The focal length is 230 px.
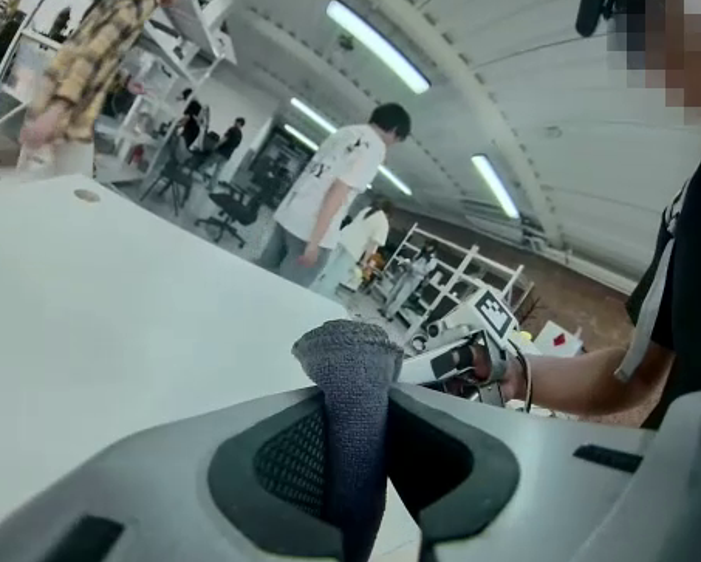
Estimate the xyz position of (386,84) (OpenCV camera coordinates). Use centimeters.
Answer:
(52.8, -290.3, 279.5)

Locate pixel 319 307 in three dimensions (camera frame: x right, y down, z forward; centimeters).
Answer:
(-9.0, 7.7, 67.7)

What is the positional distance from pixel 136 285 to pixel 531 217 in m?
4.989

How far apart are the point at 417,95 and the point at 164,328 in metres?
3.765

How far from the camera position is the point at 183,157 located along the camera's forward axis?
2.421 meters

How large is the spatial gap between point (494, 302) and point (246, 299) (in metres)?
0.448

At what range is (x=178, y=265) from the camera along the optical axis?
394 mm

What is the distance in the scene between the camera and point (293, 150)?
507.8 centimetres

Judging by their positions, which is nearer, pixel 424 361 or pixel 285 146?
pixel 424 361

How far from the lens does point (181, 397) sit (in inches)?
8.52

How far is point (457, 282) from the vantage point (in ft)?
15.214

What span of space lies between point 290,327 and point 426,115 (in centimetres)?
386.5

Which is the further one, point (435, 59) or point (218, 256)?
point (435, 59)

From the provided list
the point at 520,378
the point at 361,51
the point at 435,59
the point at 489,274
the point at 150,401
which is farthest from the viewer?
the point at 489,274

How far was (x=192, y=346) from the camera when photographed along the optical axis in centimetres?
28.5

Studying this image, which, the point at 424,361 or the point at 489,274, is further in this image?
the point at 489,274

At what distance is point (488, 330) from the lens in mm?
246

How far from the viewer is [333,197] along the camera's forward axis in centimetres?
110.4

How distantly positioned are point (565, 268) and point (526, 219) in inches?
45.52

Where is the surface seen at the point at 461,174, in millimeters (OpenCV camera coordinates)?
(2168, -2058, 4031)

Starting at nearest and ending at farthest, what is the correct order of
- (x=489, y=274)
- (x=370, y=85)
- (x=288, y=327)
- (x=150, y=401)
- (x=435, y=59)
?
(x=150, y=401) → (x=288, y=327) → (x=435, y=59) → (x=370, y=85) → (x=489, y=274)

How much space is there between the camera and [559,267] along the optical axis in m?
3.405

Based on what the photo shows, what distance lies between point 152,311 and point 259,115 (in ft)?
21.037
